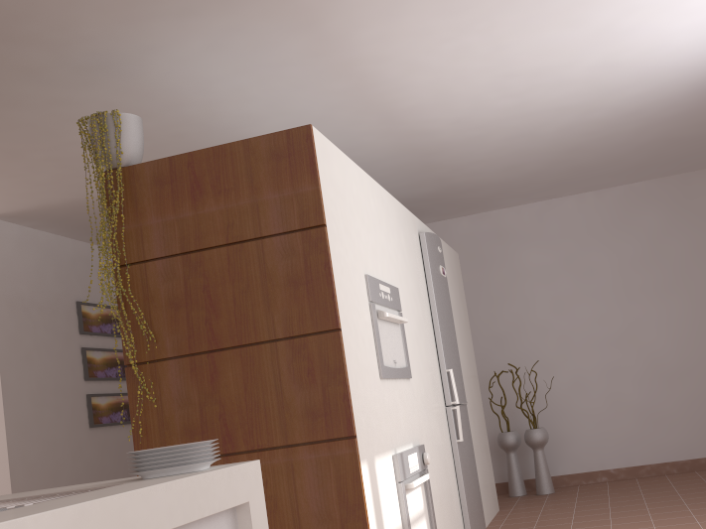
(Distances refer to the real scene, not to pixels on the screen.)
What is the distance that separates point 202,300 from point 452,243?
4.81m

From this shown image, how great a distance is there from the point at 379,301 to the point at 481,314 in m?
4.05

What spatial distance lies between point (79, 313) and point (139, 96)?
286 cm

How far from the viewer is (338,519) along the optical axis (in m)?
3.19

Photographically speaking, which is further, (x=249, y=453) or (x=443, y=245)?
(x=443, y=245)

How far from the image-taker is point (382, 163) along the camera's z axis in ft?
19.4

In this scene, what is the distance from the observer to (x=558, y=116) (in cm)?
544

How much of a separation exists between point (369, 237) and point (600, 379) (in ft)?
13.7

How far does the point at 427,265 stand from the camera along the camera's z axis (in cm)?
526

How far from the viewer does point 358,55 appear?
409cm

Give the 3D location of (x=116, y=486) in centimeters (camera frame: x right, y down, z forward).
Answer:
(-54, 51, 201)

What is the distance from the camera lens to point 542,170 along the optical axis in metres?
6.72

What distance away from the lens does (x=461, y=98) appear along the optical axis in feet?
16.0

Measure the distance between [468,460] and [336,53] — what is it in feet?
8.36

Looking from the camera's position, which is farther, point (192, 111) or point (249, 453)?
point (192, 111)

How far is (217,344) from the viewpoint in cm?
340

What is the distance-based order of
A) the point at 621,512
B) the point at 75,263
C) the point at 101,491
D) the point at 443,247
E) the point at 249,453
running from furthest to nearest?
the point at 75,263
the point at 443,247
the point at 621,512
the point at 249,453
the point at 101,491

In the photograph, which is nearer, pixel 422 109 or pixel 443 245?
pixel 422 109

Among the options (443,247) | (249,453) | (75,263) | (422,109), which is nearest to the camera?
(249,453)

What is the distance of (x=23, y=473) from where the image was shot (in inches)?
223

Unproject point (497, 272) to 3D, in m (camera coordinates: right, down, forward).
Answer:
(1.30, 0.07, 7.86)

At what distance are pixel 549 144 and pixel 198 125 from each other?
8.33 feet

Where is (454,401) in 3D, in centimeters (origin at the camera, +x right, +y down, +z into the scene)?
(60, 81, 518)
